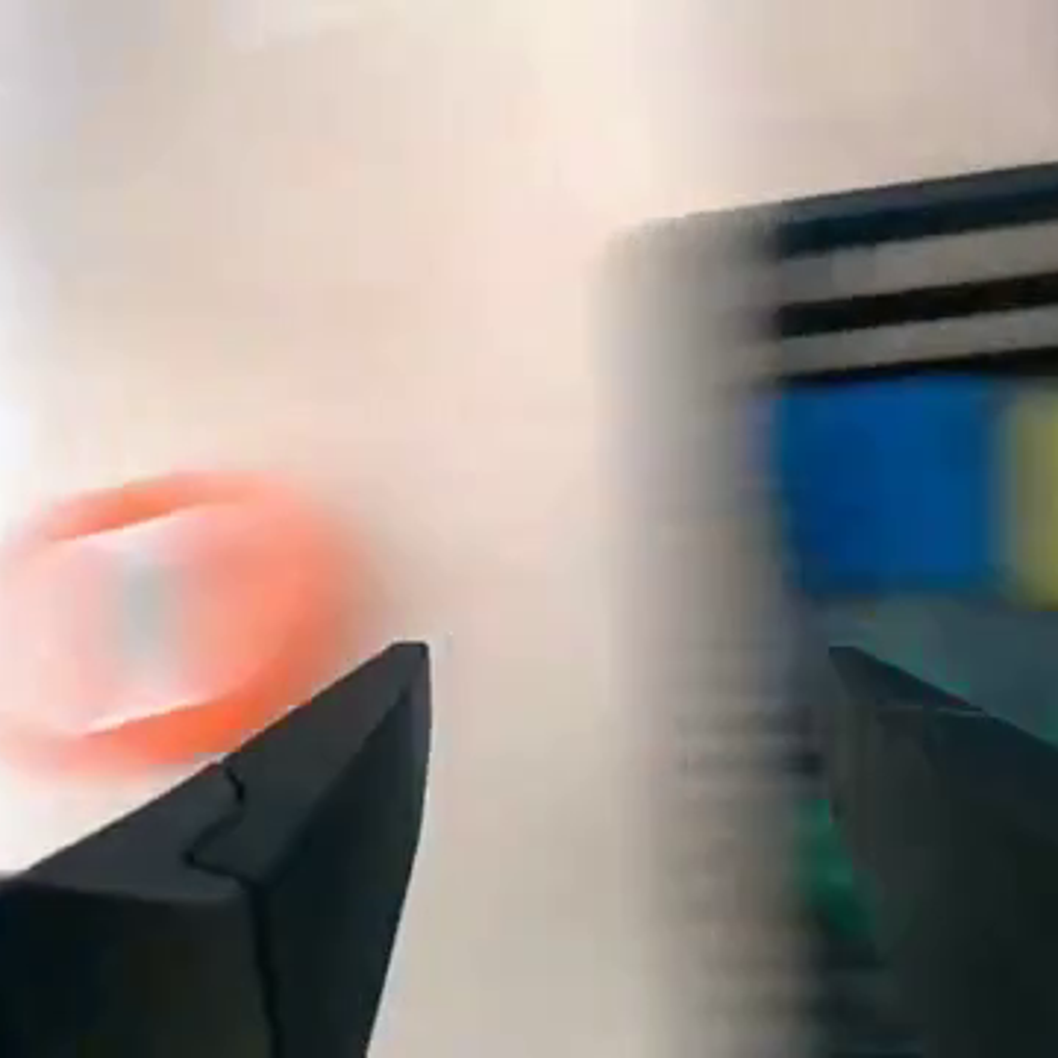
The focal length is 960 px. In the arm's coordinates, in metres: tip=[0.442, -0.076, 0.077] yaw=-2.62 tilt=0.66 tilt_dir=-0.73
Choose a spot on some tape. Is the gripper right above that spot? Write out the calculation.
Tape: pixel (151, 621)
Where the gripper would land: (699, 726)
Offset right in the image ≈ -0.111 m
Offset up in the image ≈ 0.021 m
Image right, in the arm's axes = (cos(yaw), sin(yaw)) = (cos(-2.62), sin(-2.62)) = (-0.867, -0.498)
Image up, in the arm's axes = (-sin(yaw), cos(yaw)) = (0.498, -0.867)
Move = offset right × image right + offset up × image up = -0.111 × (-0.867, -0.498) + 0.021 × (0.498, -0.867) = (0.107, 0.037) m
Goal = tip + move = (0.442, -0.076) + (0.107, 0.037) = (0.549, -0.039) m
Length of the move = √(0.107² + 0.037²) = 0.113 m
Lined up (within 0.02 m)? 0.113 ≥ 0.02, so no
